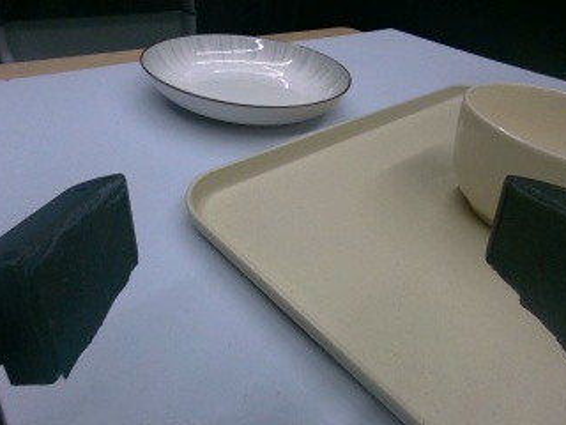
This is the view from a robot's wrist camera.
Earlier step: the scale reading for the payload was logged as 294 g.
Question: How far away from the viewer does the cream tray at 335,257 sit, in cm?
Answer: That's 20 centimeters.

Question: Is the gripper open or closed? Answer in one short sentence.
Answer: The gripper is open.

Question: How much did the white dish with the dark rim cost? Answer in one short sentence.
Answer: I can't tell its price from the photo.

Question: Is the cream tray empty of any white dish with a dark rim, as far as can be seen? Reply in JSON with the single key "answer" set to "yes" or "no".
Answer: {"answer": "yes"}

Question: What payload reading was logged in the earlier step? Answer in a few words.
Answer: 294 g

